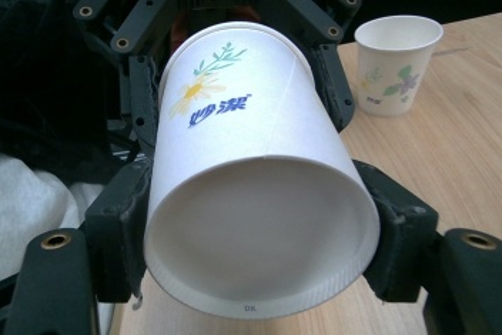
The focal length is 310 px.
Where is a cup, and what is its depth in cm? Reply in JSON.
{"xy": [398, 39], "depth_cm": 30.5}
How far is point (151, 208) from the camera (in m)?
0.067
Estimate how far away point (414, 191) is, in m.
0.254
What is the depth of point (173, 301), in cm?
23.4
